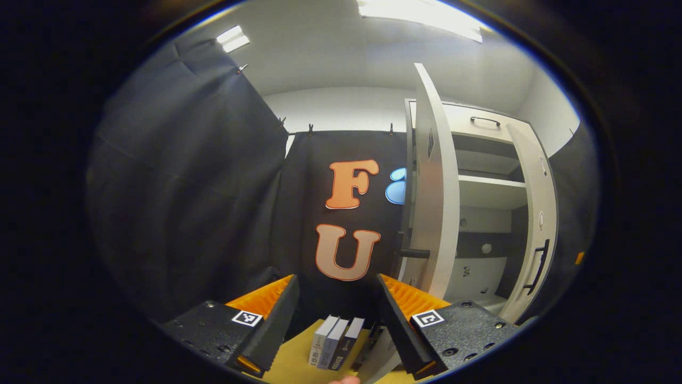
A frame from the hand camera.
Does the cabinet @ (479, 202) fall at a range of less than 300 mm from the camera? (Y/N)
N

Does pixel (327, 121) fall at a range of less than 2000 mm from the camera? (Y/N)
Y

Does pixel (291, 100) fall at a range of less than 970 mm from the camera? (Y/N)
N

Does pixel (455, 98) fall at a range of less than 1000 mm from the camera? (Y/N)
N

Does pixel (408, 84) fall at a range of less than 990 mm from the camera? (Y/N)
N

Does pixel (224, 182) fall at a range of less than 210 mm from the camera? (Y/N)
N

